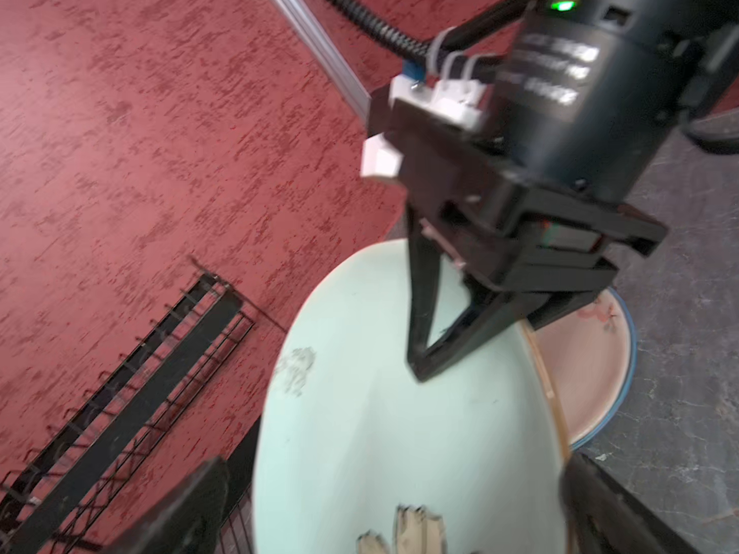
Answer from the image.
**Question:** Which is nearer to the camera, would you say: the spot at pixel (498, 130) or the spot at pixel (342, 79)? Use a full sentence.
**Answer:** Between the spot at pixel (498, 130) and the spot at pixel (342, 79), the one that comes first in depth is the spot at pixel (498, 130).

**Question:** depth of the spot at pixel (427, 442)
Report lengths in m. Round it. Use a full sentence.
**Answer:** Measured from the camera, the spot at pixel (427, 442) is 0.15 m away.

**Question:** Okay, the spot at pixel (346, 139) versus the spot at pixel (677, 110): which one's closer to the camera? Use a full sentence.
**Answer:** Of the spot at pixel (346, 139) and the spot at pixel (677, 110), nearest the camera position is the spot at pixel (677, 110).

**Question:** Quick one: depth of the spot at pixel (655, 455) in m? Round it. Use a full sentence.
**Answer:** Relative to the camera, the spot at pixel (655, 455) sits at a depth of 0.22 m.

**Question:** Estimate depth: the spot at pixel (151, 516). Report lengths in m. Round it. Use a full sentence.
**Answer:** The camera is separated from the spot at pixel (151, 516) by 0.07 m.

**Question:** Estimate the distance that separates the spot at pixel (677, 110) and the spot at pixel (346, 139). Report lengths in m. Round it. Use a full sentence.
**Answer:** The spot at pixel (677, 110) and the spot at pixel (346, 139) sit about 0.72 m from each other.

